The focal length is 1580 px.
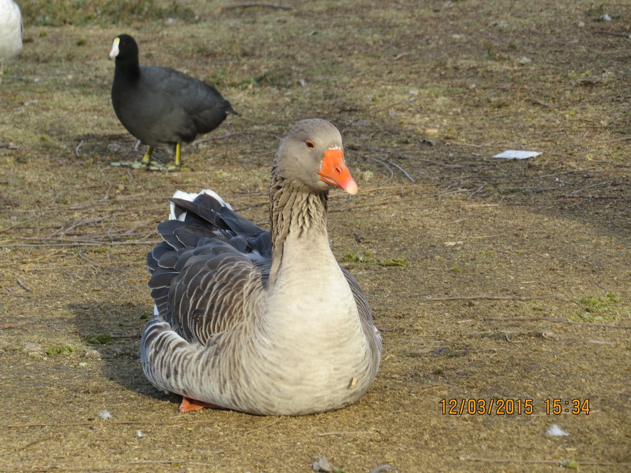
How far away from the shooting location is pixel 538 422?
24.7 feet

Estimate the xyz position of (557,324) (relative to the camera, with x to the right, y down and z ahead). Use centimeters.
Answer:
(150, 55, 984)

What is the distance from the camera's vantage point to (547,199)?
48.6 feet

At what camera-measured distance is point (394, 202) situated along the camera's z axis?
15469 mm

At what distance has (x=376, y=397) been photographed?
8.38 metres

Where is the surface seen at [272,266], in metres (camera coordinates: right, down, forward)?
(-0.21, 0.15, 7.94)

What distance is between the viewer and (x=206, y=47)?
29172mm

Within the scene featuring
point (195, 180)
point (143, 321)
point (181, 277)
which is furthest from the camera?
point (195, 180)

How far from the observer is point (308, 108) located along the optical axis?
2225 centimetres

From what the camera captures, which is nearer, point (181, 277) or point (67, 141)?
point (181, 277)

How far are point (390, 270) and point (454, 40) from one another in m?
14.9

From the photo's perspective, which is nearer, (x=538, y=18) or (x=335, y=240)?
(x=335, y=240)

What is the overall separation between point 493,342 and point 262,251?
1501 mm

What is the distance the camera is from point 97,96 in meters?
24.6

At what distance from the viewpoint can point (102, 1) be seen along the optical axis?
117ft

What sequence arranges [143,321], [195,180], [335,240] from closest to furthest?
[143,321] → [335,240] → [195,180]

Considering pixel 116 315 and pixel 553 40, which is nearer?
pixel 116 315

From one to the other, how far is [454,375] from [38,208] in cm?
814

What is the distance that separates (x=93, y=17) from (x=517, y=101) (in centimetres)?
1590

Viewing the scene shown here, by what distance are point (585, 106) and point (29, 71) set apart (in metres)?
11.7

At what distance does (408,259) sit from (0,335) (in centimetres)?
364

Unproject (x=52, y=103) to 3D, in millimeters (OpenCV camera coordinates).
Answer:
(-3918, -1981, 23609)

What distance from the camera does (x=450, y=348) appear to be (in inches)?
374
